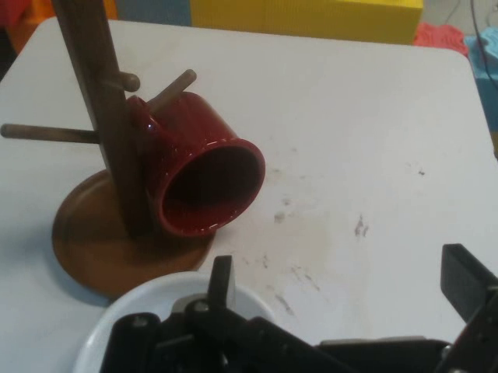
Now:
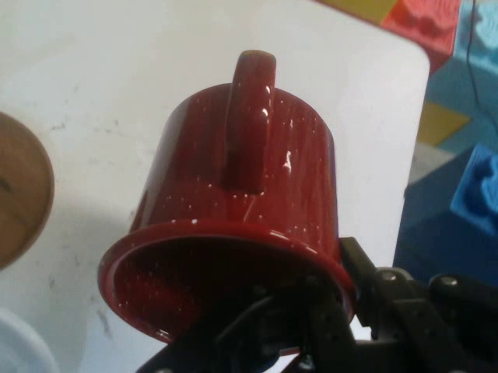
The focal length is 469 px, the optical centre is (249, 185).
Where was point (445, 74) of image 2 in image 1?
hidden
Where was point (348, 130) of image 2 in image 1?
[426, 119]
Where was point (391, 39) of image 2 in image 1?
[429, 50]
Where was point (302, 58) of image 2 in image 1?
[364, 80]
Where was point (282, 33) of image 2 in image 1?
[341, 67]
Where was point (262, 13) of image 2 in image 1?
[320, 59]
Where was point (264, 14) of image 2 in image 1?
[322, 59]
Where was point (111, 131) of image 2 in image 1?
hidden
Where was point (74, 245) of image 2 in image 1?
[239, 249]
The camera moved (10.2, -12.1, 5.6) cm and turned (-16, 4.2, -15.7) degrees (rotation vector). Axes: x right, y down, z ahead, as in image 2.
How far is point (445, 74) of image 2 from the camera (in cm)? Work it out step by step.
Match in image 1: hidden, so can't triangulate
Estimated depth ≈ 91.4 cm
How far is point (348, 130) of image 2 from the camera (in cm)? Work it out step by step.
Match in image 1: (426, 119)
Lens distortion: small
Corrected for the turn = (426, 119) rotated by (16, -4.2, 15.7) degrees = (428, 32)
Shift in y = 32 - 130 = -98 px
Pixels from centre = 32 - 185 = -153 px
Depth = (focal length × move down - pixels from centre × move ahead) / shift = (469 × (-12.1) - (-153) × 5.6) / (-98) = (-5674.9 - (-856.8)) / (-98) = -4818.1 / (-98) = 49.2 cm
